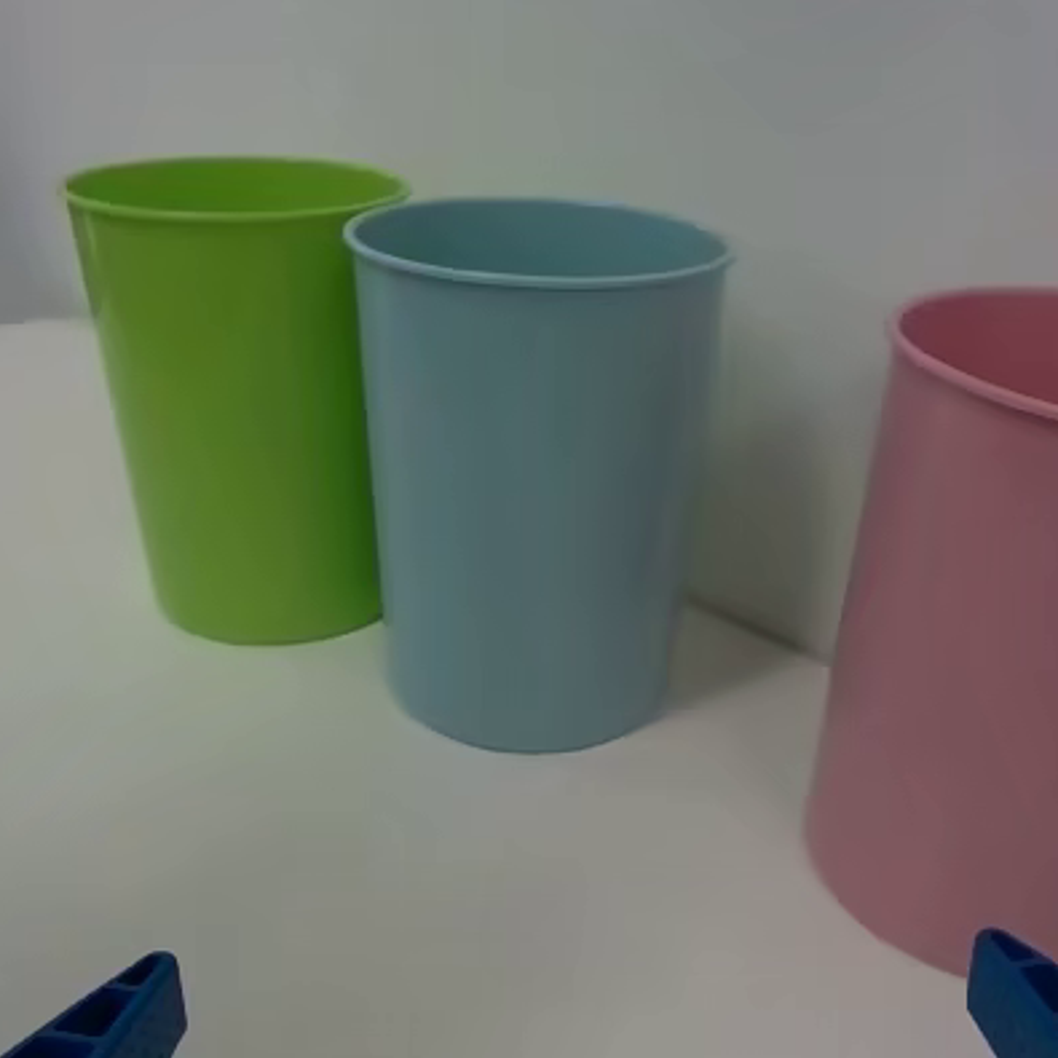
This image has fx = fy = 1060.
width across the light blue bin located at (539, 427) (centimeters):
14.1
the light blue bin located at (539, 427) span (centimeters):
26.6
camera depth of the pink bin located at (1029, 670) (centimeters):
32.6
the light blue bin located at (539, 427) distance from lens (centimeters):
41.3
